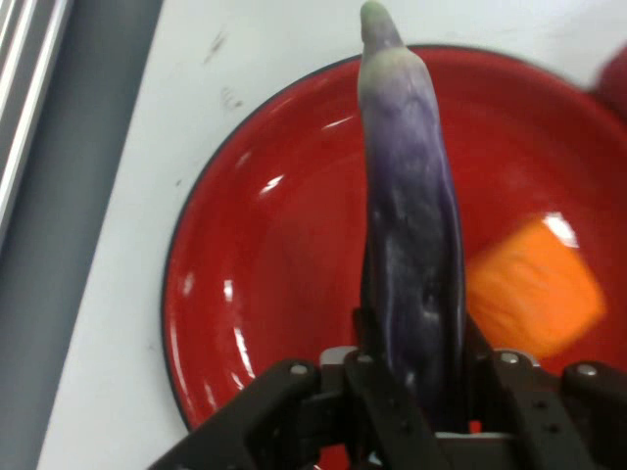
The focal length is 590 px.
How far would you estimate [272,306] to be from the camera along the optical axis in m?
0.299

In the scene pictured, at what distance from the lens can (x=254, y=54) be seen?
31.3cm

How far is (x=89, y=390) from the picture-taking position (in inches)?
12.23

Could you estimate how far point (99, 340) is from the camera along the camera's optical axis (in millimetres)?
313

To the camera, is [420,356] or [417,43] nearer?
[420,356]

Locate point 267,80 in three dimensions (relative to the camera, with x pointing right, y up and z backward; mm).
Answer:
(-24, 80, -310)

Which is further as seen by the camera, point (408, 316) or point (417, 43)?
point (417, 43)

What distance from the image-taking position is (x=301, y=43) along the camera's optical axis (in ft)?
1.010

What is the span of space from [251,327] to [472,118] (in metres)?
0.154

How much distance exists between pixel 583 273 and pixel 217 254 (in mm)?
168

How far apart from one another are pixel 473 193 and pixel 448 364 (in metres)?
0.162

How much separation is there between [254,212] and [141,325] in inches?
3.27

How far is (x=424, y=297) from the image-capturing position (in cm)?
15.5

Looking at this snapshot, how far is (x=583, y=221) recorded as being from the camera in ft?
0.947

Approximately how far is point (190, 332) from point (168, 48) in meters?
0.152

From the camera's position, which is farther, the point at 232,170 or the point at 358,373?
the point at 232,170

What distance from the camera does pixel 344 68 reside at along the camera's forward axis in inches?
11.59

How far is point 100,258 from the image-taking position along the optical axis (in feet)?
1.041

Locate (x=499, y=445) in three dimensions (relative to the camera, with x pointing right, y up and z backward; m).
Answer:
(0.033, -0.038, -0.108)

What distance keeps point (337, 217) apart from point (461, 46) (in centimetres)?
10.4

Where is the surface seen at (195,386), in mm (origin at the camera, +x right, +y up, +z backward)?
(-57, -73, -284)
